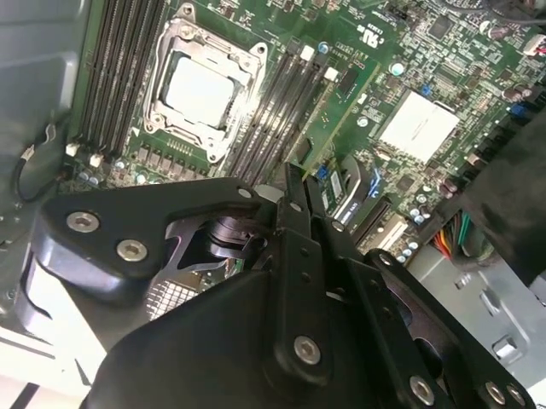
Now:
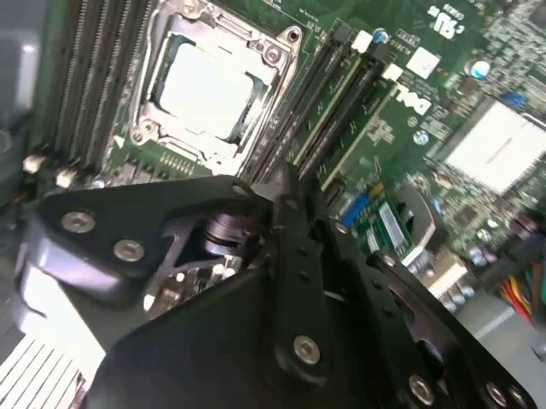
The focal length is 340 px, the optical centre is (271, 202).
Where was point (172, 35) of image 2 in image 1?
[174, 51]
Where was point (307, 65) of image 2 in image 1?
[273, 70]
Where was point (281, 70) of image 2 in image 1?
[253, 74]
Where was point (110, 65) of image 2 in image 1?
[129, 74]
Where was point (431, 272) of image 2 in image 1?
[381, 229]
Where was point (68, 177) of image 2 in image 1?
[98, 159]
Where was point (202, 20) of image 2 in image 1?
[195, 40]
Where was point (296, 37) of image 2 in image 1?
[263, 50]
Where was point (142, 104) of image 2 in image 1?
[153, 102]
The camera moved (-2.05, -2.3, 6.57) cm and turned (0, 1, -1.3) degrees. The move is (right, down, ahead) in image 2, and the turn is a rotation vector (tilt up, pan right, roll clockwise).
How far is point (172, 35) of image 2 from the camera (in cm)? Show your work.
Match in image 1: (174, 51)
Lens distortion: small
With the camera's turn undone = (174, 51) rotated by (0, -1, 1.3) degrees = (171, 48)
Shift in y = 48 − 35 = 13 px
Pixels from centre = 48 − 202 = -154 px
Depth = (focal length × move down − pixels from centre × move ahead) / shift = (340 × (-2.3) − (-154) × 6.57) / 13 = (-782 − (-1011.78)) / 13 = 229.78 / 13 = 17.7 cm
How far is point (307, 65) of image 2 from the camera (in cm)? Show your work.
Match in image 1: (273, 70)
Lens distortion: small
With the camera's turn undone = (273, 70) rotated by (0, -1, 1.3) degrees = (270, 70)
Shift in x = 270 − 307 = -37 px
Pixels from centre = 270 − 271 = -1 px
Depth = (focal length × move right − pixels from centre × move ahead) / shift = (340 × (-2.05) − (-1) × 6.57) / (-37) = (-697 − (-6.57)) / (-37) = -690.43 / (-37) = 18.7 cm
